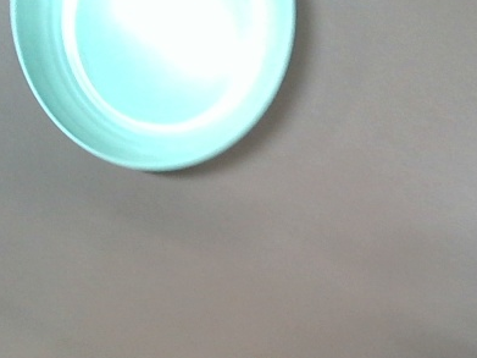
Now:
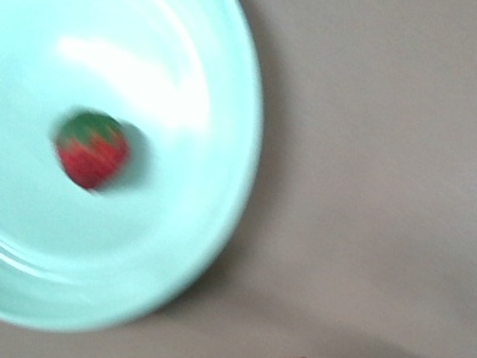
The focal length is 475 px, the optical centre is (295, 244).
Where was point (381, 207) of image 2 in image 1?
[371, 98]
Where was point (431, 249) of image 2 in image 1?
[404, 129]
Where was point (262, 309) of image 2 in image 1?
[287, 169]
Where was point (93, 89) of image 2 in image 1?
[181, 9]
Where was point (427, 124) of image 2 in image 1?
[405, 42]
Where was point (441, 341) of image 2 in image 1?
[407, 195]
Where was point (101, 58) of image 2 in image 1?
out of view
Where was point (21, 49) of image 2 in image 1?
out of view
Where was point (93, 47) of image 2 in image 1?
out of view
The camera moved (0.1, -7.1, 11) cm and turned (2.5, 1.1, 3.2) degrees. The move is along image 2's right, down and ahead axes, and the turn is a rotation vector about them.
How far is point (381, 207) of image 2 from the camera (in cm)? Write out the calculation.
Match in image 1: (371, 98)
Lens distortion: small
Corrected for the turn = (371, 98) rotated by (-2.5, -1.1, -3.2) degrees = (353, 117)
Shift in y = 117 - 207 = -90 px
Pixels from centre = 117 - 244 = -127 px
Depth = (focal length * move down - pixels from centre * move ahead) / shift = (475 * (-7.1) - (-127) * 11) / (-90) = (-3372.5 - (-1397)) / (-90) = -1975.5 / (-90) = 21.9 cm
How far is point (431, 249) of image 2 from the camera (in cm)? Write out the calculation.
Match in image 1: (404, 129)
Lens distortion: small
Corrected for the turn = (404, 129) rotated by (-2.5, -1.1, -3.2) degrees = (388, 146)
Shift in y = 146 - 249 = -103 px
Pixels from centre = 146 - 244 = -98 px
Depth = (focal length * move down - pixels from centre * move ahead) / shift = (475 * (-7.1) - (-98) * 11) / (-103) = (-3372.5 - (-1078)) / (-103) = -2294.5 / (-103) = 22.3 cm
